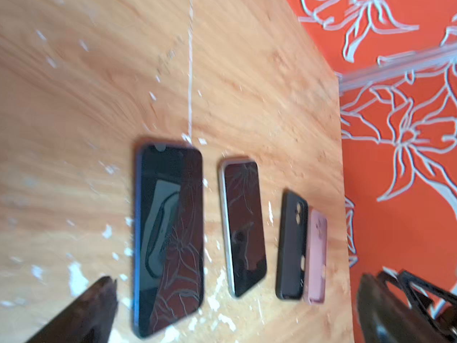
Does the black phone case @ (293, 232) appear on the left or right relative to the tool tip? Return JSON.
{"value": "right"}
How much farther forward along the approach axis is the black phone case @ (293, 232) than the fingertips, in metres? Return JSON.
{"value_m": 0.238}
